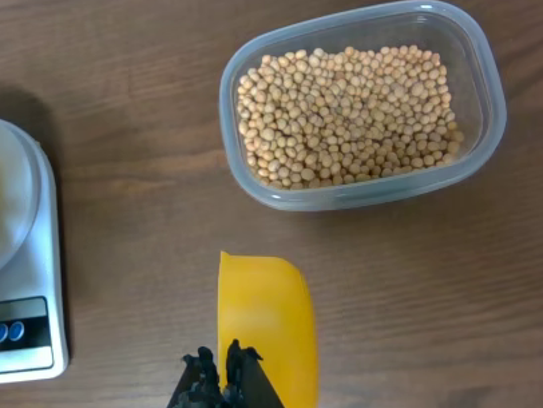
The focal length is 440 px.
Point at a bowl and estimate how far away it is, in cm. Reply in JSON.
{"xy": [425, 23], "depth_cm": 26.7}
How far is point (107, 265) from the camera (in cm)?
34.7
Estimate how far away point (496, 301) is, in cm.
28.9
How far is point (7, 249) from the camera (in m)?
0.331
